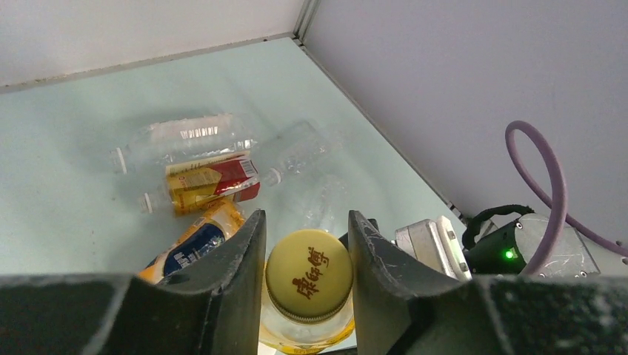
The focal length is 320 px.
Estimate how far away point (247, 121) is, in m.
0.664
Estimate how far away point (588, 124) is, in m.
0.581
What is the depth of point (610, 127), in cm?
56.1
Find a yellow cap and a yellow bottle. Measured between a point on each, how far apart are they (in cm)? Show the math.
Yellow cap: pixel (308, 266), depth ~ 11.1 cm
Yellow bottle: pixel (306, 317), depth ~ 10.4 cm
Difference in the image plane ~ 1.5 cm
Depth difference = 11.1 - 10.4 = 0.7 cm
Total distance = sqrt(difference in the image plane**2 + depth difference**2) = sqrt(1.5**2 + 0.7**2) = 1.7 cm
